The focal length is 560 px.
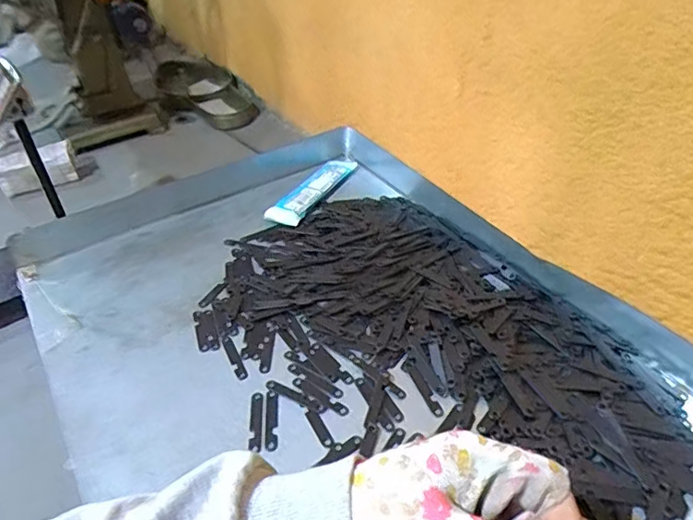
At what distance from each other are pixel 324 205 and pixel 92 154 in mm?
2139

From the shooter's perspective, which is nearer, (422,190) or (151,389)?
(151,389)

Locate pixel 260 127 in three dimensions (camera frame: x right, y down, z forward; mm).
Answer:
(-414, -635, 2687)

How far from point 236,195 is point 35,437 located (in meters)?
1.131

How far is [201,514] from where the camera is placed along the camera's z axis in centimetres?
26.7

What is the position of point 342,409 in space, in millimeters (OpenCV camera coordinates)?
(-3, 110, 411)

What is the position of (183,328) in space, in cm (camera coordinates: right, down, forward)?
(-14.3, 6.0, 49.1)

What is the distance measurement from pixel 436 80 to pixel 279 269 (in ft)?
4.162

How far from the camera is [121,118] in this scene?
92.92 inches

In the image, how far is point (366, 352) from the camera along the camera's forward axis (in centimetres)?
45.1

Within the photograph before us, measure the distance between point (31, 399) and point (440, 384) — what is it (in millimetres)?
1406

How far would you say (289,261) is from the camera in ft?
1.814

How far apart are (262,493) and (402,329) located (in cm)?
22.2

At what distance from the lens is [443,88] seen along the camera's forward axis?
5.343ft

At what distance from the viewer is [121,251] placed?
22.87 inches

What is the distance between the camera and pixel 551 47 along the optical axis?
4.182 ft

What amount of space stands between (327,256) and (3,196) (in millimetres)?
2235

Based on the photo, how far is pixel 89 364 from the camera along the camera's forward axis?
1.527 feet

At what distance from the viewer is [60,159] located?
2244mm

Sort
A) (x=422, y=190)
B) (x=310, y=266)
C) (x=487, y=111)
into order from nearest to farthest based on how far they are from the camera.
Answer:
(x=310, y=266) < (x=422, y=190) < (x=487, y=111)

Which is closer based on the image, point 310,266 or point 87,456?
point 87,456

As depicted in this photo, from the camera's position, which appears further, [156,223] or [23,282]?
[156,223]

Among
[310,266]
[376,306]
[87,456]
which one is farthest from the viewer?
[310,266]
